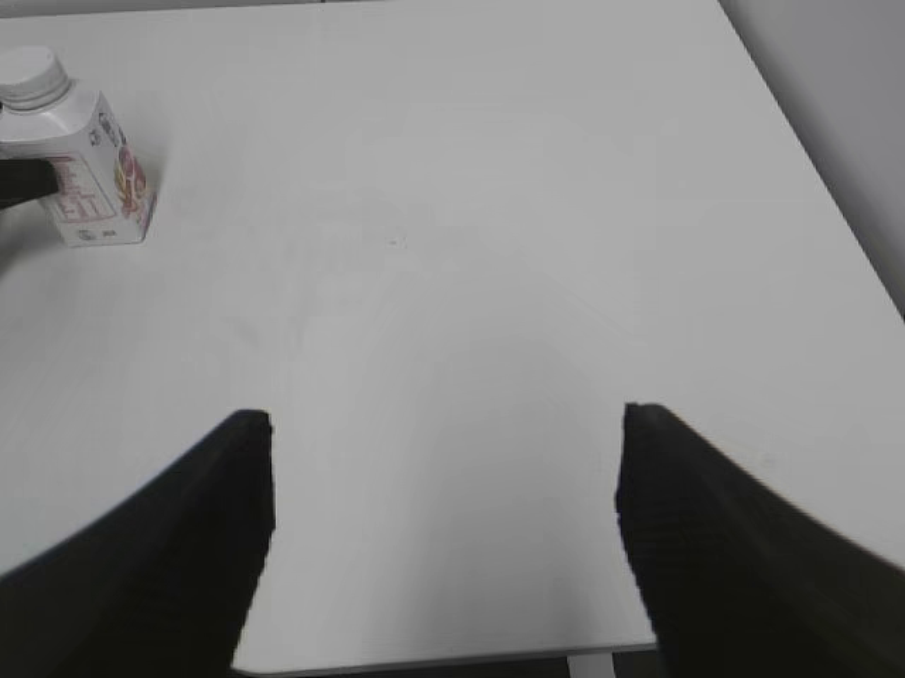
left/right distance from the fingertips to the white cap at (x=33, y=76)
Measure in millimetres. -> 225 left
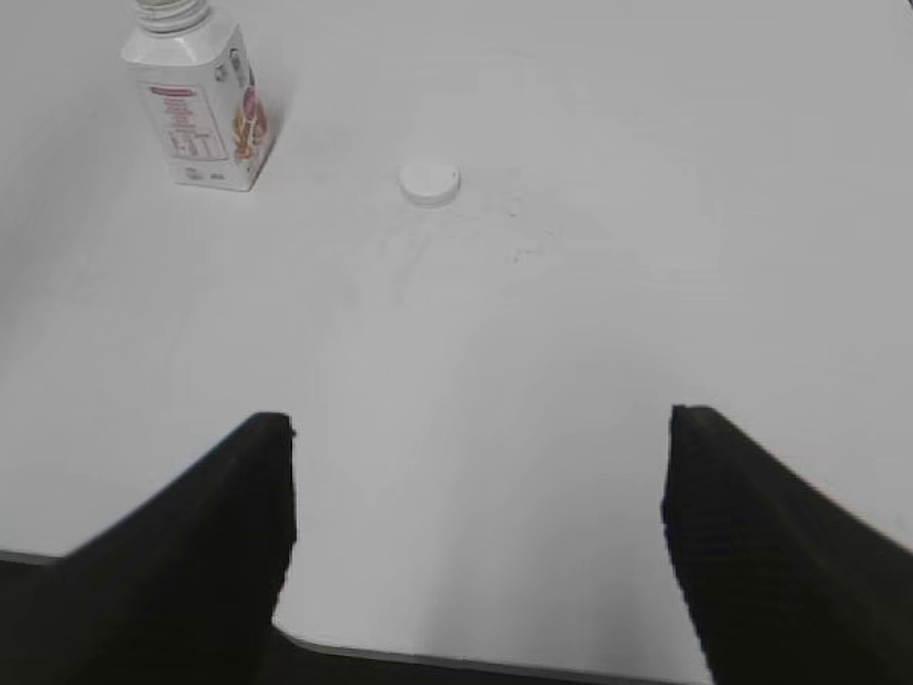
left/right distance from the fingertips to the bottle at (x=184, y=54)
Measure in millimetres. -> 157 left
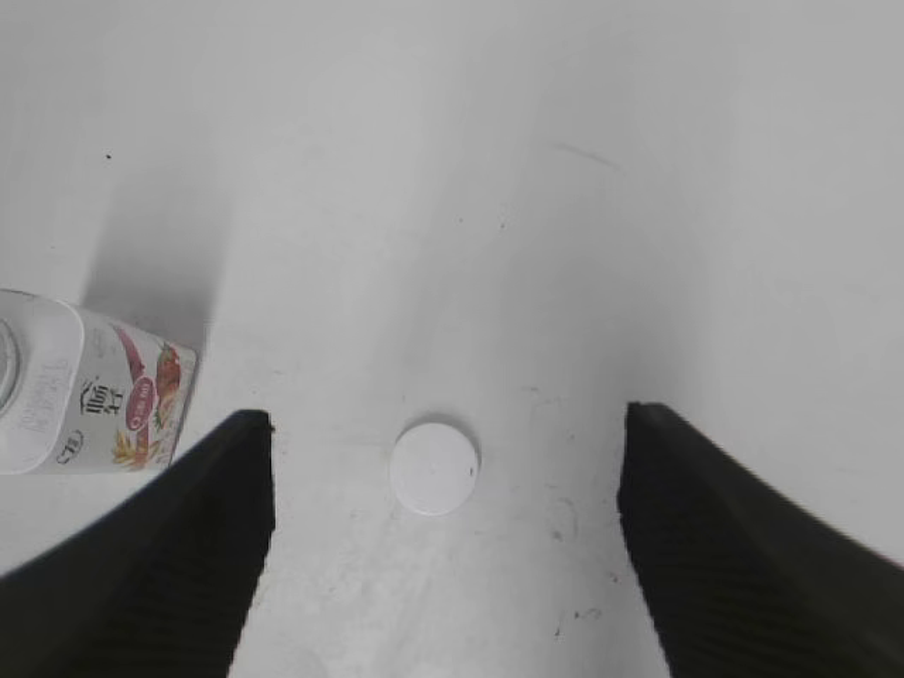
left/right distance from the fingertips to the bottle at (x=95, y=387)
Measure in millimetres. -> 114 left
